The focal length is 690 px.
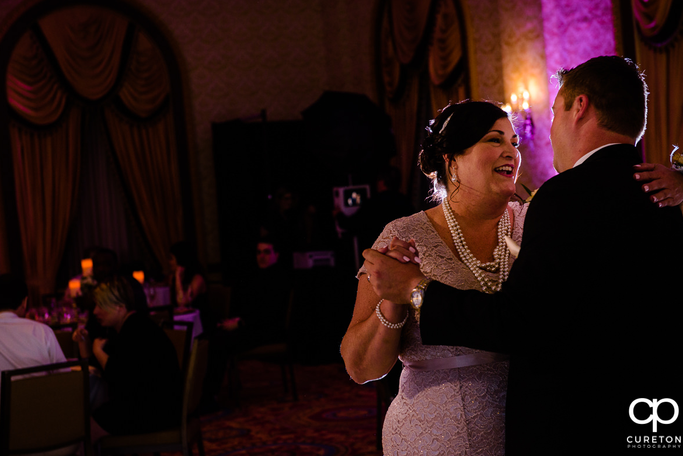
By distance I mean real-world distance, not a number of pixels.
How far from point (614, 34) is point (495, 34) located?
3.93 ft

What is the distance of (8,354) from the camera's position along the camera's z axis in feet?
11.2

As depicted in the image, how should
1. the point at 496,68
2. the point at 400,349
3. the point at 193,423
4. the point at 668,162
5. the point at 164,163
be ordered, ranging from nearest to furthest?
1. the point at 400,349
2. the point at 193,423
3. the point at 668,162
4. the point at 496,68
5. the point at 164,163

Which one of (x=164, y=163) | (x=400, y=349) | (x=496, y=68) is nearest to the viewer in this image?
(x=400, y=349)

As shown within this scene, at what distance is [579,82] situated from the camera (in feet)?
4.71

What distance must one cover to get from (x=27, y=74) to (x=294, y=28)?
343cm

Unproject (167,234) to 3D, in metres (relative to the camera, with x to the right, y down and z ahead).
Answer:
(-2.26, 0.08, 8.98)

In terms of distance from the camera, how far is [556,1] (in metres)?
5.89

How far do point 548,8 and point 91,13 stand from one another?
224 inches

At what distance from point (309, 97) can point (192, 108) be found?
5.15ft

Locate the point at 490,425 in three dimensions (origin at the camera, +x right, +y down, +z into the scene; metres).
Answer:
(0.34, 0.46, 1.60)

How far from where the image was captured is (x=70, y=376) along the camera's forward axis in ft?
10.4

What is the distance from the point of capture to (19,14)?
26.8ft

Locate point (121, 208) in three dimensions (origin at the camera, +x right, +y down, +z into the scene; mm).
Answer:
(-2914, -255, 9174)

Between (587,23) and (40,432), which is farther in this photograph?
(587,23)

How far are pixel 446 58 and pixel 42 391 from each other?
5061mm

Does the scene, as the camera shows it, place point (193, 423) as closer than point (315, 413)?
Yes

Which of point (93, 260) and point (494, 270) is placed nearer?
point (494, 270)

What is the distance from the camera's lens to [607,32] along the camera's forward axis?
5.52 metres

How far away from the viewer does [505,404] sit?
154cm

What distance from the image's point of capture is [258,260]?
6.51 meters

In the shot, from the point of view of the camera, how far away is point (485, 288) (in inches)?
64.9

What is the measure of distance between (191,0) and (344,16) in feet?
6.55
